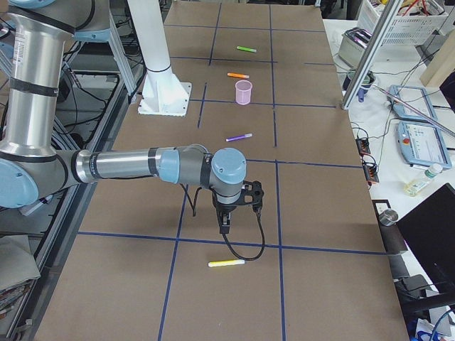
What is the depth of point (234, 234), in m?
1.03
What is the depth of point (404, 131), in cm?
145.1
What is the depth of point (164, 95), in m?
1.39
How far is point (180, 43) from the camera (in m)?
1.81
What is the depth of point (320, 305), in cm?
89.3
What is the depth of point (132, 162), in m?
0.71
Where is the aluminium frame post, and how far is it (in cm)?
(375, 47), 113.0 cm
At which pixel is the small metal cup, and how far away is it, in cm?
(388, 217), 108.7 cm
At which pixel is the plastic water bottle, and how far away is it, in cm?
(420, 180), 118.0 cm
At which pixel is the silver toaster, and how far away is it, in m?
(354, 41), 1.772 m
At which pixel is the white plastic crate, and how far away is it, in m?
(415, 22), 1.842 m
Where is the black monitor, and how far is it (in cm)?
(428, 230), 85.8 cm
